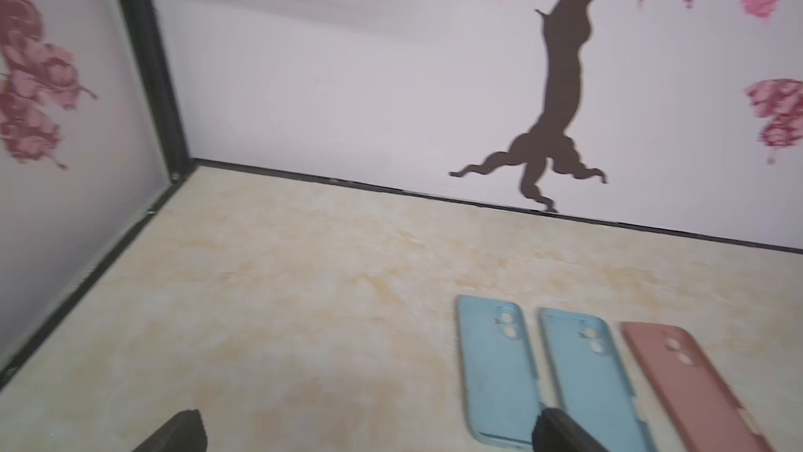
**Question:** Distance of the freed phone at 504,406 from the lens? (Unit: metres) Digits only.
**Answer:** 0.324

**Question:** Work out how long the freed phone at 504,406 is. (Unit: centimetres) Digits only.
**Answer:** 15.0

